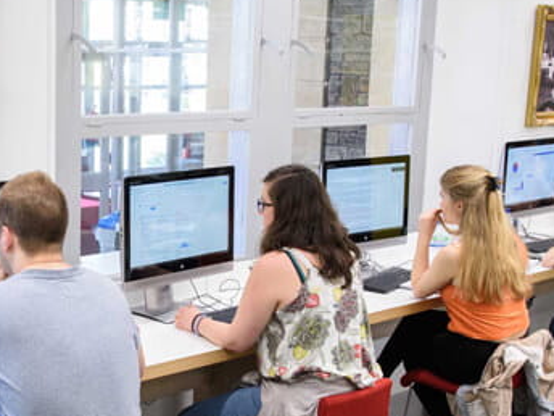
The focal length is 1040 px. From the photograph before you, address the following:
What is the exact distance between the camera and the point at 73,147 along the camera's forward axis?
3441 millimetres

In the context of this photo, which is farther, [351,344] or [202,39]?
[202,39]

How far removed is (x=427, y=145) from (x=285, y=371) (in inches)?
82.3

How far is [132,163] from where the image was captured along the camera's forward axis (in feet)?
21.1

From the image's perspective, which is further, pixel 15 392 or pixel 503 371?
pixel 503 371

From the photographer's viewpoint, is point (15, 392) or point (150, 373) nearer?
point (15, 392)

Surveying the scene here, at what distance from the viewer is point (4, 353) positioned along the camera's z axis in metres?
2.26

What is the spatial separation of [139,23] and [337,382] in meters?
2.58

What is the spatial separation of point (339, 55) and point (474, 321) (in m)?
1.83

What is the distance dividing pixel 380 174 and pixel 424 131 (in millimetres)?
695

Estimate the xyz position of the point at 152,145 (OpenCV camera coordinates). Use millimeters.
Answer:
(-764, -379, 6500)

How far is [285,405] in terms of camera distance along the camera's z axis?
9.04 feet

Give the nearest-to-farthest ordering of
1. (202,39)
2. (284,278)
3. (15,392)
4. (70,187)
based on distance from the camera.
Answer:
1. (15,392)
2. (284,278)
3. (70,187)
4. (202,39)

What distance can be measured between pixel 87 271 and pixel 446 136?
8.78 feet

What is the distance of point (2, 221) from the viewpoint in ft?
7.77

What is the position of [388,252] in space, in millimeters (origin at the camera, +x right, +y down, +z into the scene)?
(472, 187, 4365)

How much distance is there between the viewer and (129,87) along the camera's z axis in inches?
169

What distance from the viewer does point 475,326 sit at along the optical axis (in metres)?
3.39

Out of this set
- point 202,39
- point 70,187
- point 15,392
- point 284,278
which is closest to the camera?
point 15,392

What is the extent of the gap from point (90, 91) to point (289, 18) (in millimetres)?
899

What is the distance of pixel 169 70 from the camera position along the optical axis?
4.69 m

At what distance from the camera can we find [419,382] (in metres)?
3.49

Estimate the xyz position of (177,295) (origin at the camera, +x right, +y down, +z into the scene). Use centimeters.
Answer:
(-34, 30, 358)
